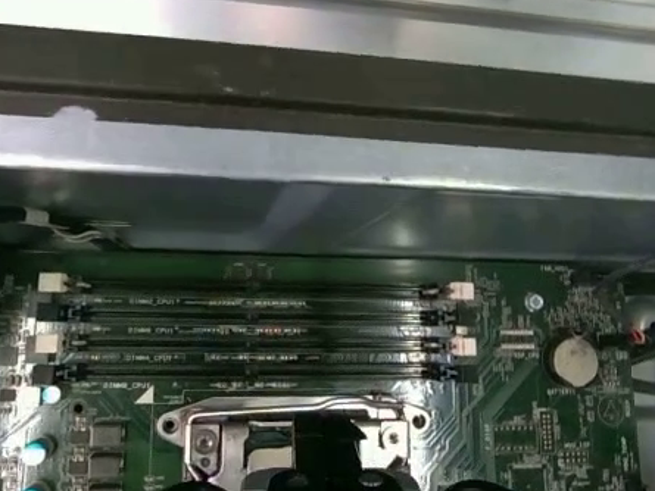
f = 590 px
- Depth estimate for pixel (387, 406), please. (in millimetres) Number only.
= 226
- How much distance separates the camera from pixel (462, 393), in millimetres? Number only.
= 238
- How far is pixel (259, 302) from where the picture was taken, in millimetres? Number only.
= 222
